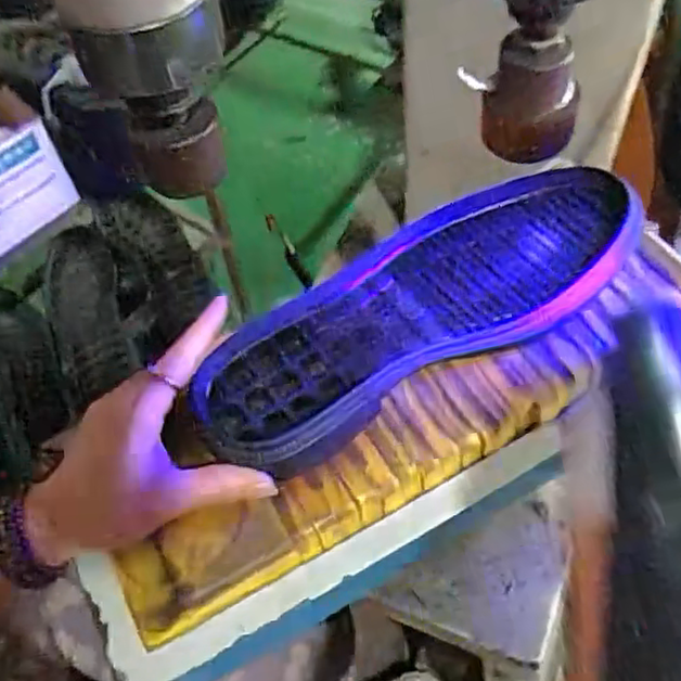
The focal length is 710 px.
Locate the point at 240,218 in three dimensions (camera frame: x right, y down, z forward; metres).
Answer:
(-0.267, -0.324, 1.898)

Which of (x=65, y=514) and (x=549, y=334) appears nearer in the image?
(x=65, y=514)

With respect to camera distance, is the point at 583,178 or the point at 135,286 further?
the point at 135,286

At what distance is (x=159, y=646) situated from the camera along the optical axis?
388 millimetres

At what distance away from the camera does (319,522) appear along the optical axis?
1.299 feet

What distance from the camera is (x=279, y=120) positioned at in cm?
178.2

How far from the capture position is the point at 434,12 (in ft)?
1.912

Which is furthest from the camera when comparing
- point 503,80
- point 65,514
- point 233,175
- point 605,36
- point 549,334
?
point 233,175

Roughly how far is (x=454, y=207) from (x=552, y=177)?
0.214 feet

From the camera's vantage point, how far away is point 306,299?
0.451 meters

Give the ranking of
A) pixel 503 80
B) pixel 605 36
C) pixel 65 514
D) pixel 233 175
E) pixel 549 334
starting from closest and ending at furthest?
pixel 503 80 < pixel 65 514 < pixel 549 334 < pixel 605 36 < pixel 233 175

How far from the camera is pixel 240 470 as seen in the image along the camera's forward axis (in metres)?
0.393

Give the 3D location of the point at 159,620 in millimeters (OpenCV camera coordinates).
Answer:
(-98, 152, 388)

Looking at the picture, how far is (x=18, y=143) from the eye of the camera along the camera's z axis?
65.6 centimetres

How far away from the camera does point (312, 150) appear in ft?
6.050

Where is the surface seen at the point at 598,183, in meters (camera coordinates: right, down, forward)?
(0.165, -0.100, 0.456)

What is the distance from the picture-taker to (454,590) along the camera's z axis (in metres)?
0.540

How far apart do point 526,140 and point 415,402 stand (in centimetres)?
16.5

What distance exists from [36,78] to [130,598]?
1.948 ft

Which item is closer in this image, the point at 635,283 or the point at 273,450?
the point at 273,450

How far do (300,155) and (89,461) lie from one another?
154.1cm

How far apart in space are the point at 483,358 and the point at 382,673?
0.792 meters

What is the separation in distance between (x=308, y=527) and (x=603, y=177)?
284 millimetres
